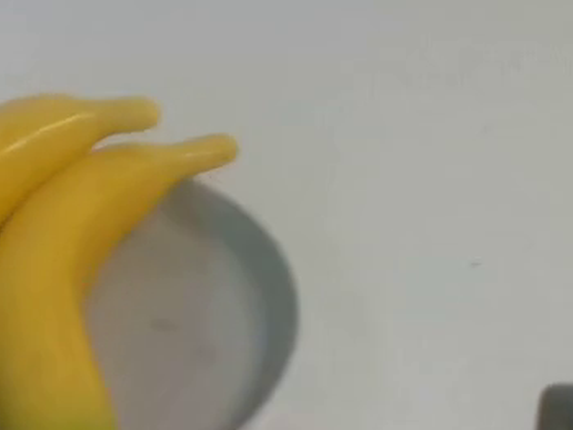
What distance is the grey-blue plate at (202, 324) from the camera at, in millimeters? Estimated at 372 millimeters.
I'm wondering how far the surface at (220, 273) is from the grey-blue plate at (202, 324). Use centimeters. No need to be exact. Straight line: 3 centimeters.
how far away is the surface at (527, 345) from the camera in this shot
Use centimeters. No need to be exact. That's 38 centimeters.
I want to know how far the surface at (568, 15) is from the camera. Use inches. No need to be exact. The depth is 23 inches.
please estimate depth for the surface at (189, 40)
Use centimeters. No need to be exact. Estimated at 53 centimeters.
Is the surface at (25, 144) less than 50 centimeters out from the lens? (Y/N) Y
